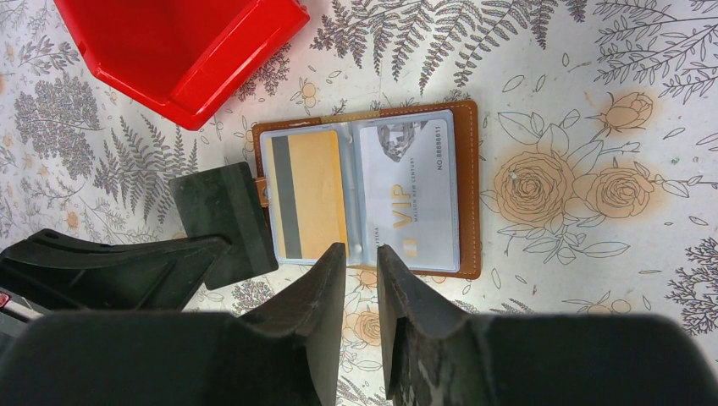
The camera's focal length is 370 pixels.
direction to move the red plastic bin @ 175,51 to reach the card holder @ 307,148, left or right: right
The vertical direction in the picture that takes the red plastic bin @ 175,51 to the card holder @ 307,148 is down.
